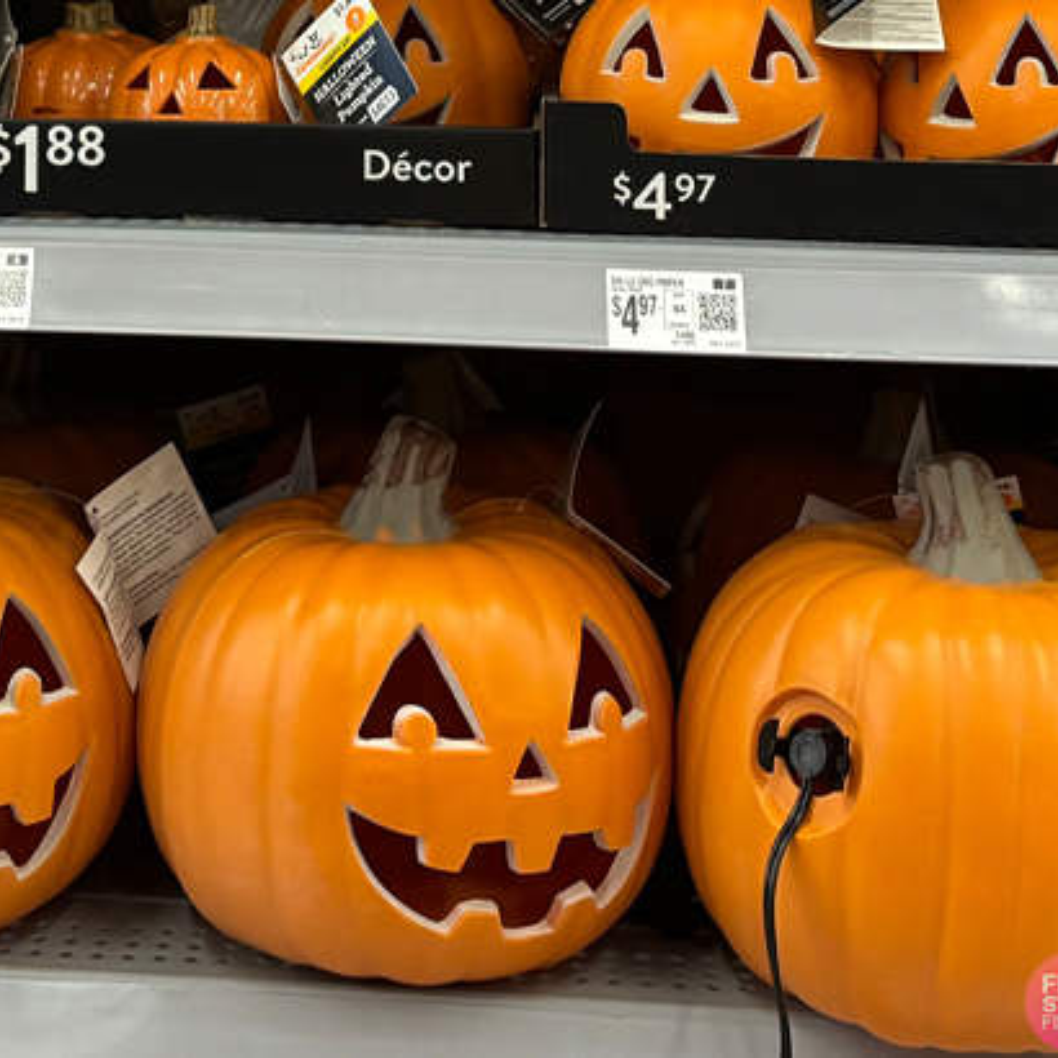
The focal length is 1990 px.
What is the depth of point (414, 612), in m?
0.813
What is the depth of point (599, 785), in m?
0.828
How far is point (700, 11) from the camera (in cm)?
84.0
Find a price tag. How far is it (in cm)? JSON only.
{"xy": [677, 310], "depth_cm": 77.0}
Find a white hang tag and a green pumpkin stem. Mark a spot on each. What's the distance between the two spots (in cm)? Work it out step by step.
White hang tag: at (597, 532), depth ≈ 93.7 cm
Green pumpkin stem: at (968, 525), depth ≈ 81.3 cm
Gap in the image plane ≈ 13.2 cm
Depth gap = 93.7 − 81.3 = 12.4 cm
Distance = √(gap in the image plane² + depth gap²) = √(13.2² + 12.4²) = 18.1 cm
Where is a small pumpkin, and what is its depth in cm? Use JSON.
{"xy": [409, 728], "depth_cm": 80.7}
